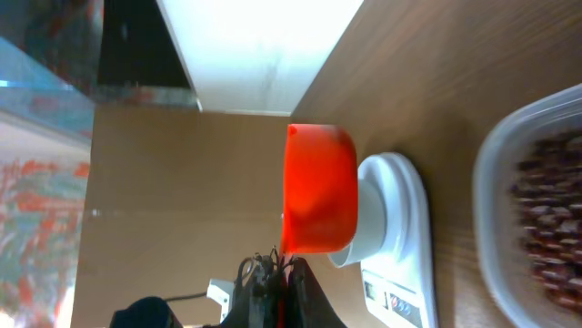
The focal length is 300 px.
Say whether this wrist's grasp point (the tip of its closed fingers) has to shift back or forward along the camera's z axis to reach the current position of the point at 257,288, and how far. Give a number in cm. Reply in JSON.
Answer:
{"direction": "back", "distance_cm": 2.5}

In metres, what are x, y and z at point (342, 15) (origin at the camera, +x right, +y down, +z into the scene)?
(0.108, -0.294, 0.586)

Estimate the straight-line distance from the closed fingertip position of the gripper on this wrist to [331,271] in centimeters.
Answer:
60.7

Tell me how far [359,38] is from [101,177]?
3.246ft

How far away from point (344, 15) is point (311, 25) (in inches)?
2.87

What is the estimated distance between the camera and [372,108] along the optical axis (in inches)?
19.10

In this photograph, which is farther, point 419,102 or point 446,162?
point 419,102

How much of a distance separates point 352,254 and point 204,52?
2.049 feet

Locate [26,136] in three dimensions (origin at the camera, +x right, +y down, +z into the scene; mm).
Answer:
(-1458, -151, 1628)

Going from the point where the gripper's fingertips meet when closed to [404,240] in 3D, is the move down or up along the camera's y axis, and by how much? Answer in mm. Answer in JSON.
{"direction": "down", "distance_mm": 51}

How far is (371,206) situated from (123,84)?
3.744 ft

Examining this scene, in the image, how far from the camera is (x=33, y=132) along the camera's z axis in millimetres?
1577

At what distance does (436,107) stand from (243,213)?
93.3 cm

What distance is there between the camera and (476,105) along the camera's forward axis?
271 mm

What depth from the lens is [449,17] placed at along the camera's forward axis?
0.311m

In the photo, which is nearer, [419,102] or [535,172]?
[535,172]

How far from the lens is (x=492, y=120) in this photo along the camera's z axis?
25.3 cm

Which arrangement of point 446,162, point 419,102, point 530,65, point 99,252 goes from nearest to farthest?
point 530,65 < point 446,162 < point 419,102 < point 99,252

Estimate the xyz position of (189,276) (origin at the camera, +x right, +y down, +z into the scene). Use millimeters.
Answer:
(-364, 417, 1084)

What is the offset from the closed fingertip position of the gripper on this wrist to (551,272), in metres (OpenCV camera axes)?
(0.133, 0.020, 0.053)

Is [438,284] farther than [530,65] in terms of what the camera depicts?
Yes

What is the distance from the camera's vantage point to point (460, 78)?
0.291 meters

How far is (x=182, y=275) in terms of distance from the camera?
107.8cm

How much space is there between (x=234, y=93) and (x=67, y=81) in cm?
124.0

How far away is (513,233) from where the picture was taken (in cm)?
16.4

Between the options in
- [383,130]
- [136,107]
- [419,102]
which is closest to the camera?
[419,102]

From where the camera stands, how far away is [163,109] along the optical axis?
112.8cm
